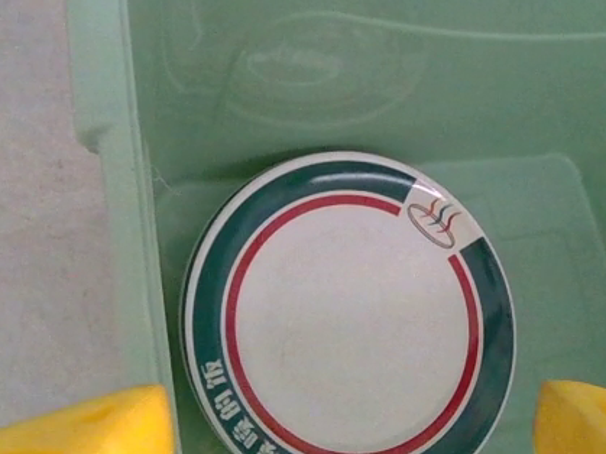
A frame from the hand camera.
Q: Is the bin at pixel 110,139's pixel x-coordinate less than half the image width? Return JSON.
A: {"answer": "yes"}
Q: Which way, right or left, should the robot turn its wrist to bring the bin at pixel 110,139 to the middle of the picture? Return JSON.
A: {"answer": "left"}
